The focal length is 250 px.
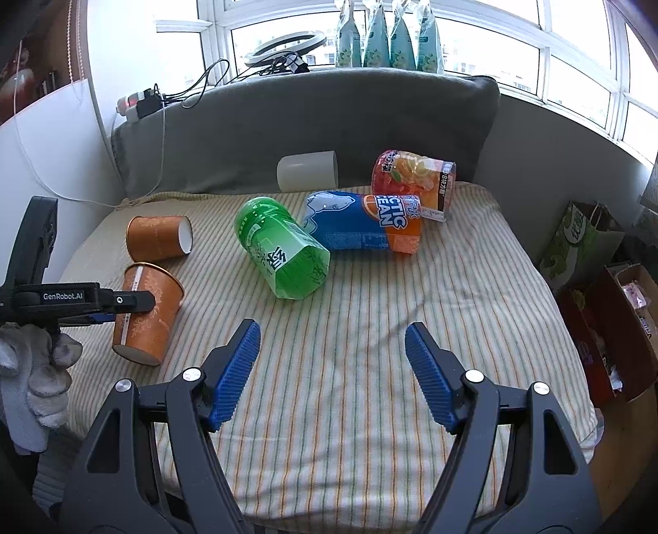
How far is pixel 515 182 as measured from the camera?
0.404 meters

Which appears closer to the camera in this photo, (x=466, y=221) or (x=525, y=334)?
(x=525, y=334)

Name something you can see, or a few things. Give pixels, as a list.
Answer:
- white-framed window (411, 24)

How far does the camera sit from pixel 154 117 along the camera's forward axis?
382mm

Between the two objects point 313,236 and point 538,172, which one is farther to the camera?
point 538,172

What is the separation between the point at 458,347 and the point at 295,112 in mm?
414

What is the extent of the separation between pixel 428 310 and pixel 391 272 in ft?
0.197

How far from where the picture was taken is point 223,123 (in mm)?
392

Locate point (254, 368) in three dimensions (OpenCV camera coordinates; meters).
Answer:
(-0.065, 0.093, 0.196)

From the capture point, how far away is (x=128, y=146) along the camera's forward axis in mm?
424

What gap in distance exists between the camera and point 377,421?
0.157 metres

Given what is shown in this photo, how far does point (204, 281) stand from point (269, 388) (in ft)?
0.531

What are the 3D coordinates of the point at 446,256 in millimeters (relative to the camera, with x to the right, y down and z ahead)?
(135, -4, 272)

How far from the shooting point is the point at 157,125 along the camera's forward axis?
391 millimetres

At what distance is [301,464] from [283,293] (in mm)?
150

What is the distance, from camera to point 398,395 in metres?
0.170

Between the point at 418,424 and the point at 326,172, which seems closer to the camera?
the point at 418,424

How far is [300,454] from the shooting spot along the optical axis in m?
0.141
